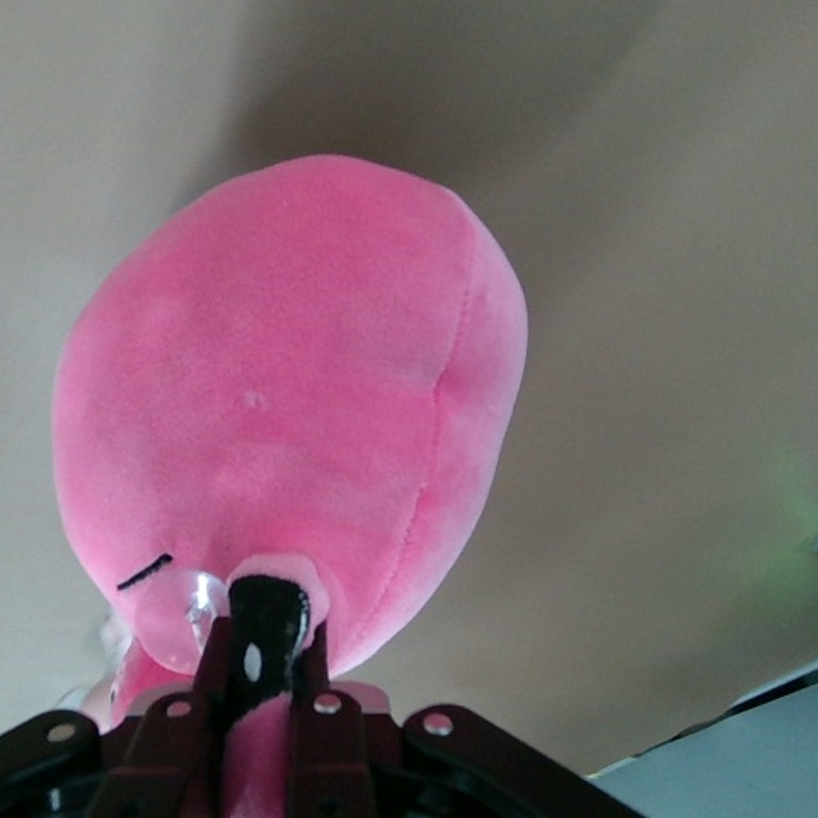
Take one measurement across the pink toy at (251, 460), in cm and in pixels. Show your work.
Physical span ≈ 17.9 cm
Opposite edges: (134, 630), (441, 187)
Apparent span = √((441 - 134)² + (630 - 187)²) = 539 px
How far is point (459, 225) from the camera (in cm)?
22.3
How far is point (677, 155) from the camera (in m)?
0.333
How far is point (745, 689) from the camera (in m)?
0.752
